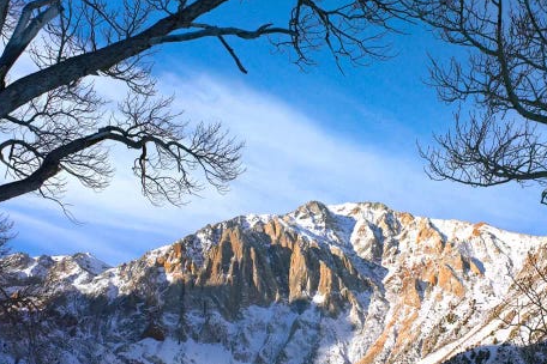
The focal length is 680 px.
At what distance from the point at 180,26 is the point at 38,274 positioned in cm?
832

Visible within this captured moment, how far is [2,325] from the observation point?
516 inches

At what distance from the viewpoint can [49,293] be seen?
14985 mm

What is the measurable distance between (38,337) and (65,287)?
4.36 meters

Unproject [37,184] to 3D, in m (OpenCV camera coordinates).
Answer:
(-2.89, 0.05, 8.49)

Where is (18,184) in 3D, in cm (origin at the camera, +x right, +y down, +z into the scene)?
(-307, 4, 835)

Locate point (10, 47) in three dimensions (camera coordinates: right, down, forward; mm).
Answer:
(-2980, -1520, 7946)

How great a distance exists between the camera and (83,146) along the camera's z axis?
868 cm

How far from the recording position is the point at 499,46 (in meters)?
8.90

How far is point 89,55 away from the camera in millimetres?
8074

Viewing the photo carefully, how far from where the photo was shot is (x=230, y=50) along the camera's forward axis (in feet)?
28.5

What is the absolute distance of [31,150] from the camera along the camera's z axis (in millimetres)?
10137

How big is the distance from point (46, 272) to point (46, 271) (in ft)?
3.28

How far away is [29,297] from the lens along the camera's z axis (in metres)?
13.1

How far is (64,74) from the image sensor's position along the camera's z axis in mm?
7951
